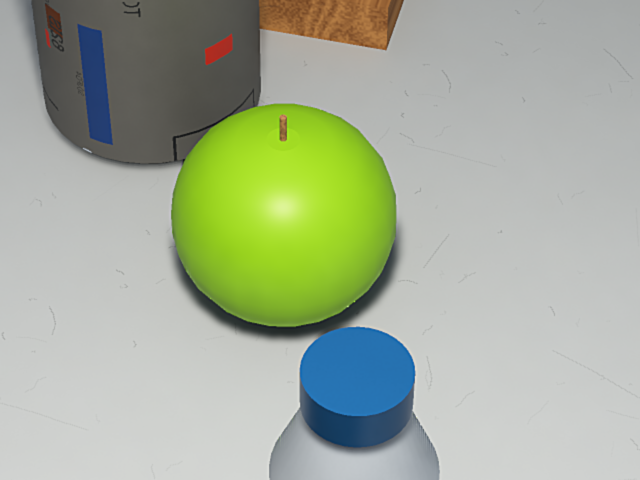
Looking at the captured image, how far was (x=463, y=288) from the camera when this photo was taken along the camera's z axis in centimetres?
70.3

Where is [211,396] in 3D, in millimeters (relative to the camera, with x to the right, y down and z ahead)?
(-38, 54, 668)

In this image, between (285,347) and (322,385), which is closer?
(322,385)

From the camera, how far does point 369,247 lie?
654 mm

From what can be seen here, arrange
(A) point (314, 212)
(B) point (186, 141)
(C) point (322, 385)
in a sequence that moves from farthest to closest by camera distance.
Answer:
1. (B) point (186, 141)
2. (A) point (314, 212)
3. (C) point (322, 385)

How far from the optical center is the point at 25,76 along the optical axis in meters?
0.782

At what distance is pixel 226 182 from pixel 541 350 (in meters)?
0.130

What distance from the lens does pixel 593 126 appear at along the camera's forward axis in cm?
76.3

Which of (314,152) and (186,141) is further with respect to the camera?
(186,141)

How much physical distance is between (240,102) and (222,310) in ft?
0.300

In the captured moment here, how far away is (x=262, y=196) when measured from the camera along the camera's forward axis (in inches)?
25.19

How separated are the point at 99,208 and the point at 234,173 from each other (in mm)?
102

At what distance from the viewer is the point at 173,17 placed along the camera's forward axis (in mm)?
689

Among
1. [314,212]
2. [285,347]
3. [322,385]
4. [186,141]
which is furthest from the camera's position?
[186,141]

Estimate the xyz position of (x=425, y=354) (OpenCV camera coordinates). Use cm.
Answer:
(3.7, 4.1, 68.2)

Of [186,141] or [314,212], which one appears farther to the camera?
[186,141]

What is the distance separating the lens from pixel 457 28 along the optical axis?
2.637 feet

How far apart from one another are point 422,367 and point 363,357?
7.06 inches

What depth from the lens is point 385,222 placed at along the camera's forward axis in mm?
659

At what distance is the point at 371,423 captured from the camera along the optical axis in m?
0.490

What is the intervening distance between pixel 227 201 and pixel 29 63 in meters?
0.179

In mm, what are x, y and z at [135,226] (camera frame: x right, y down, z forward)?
(-69, -5, 724)

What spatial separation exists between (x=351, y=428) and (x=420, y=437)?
32 mm
